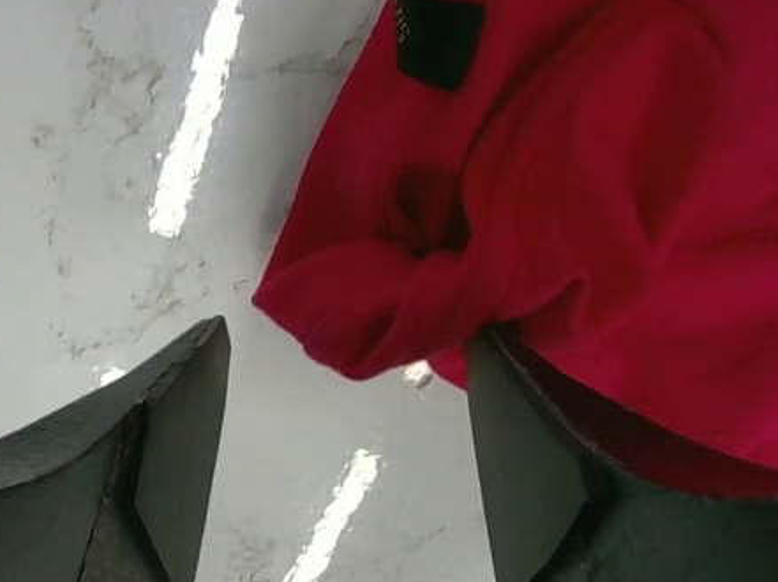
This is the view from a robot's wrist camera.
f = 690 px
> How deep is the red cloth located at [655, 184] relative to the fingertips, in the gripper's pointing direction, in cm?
approx. 2.2cm
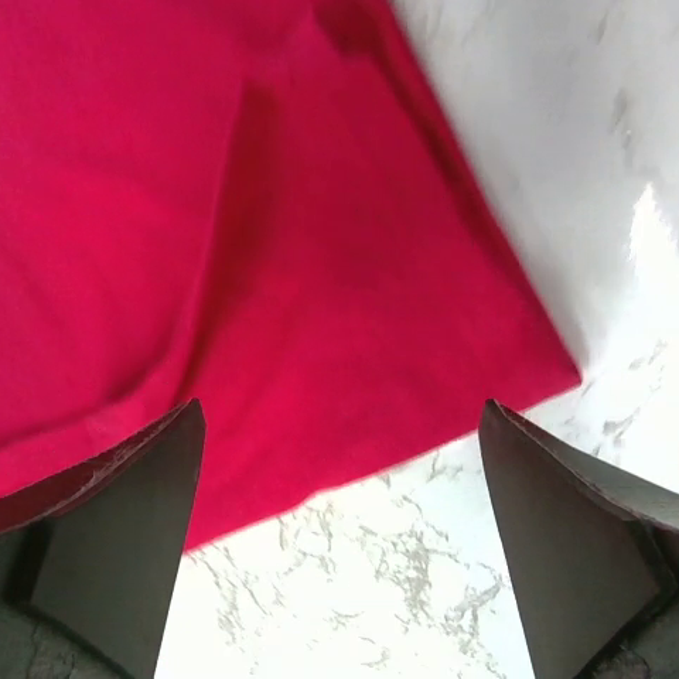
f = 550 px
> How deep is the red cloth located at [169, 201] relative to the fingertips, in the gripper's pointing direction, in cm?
approx. 9.0cm
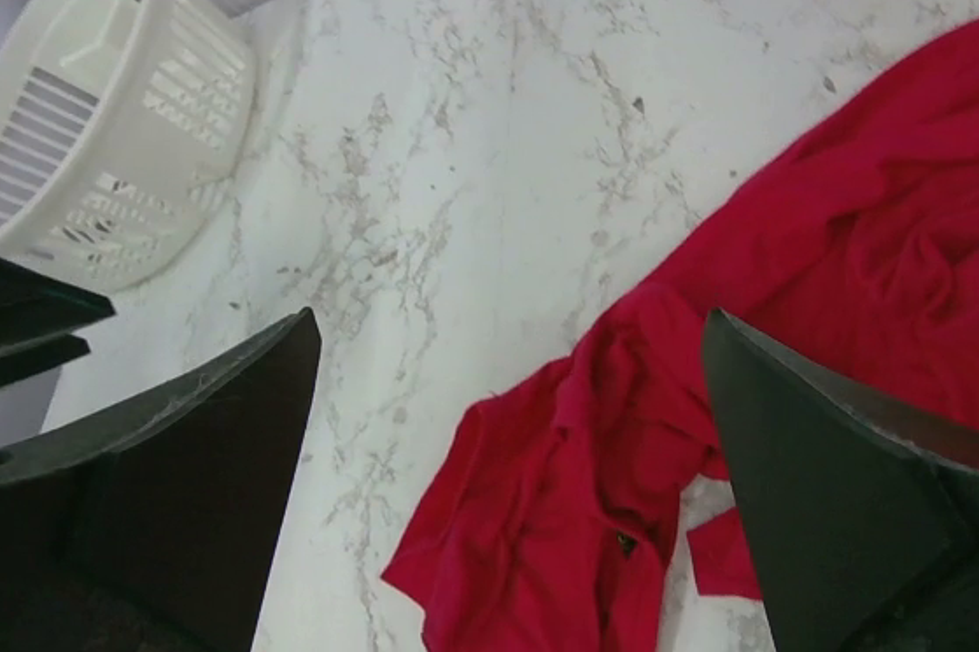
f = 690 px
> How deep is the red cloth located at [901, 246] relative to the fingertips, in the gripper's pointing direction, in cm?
approx. 14.3cm
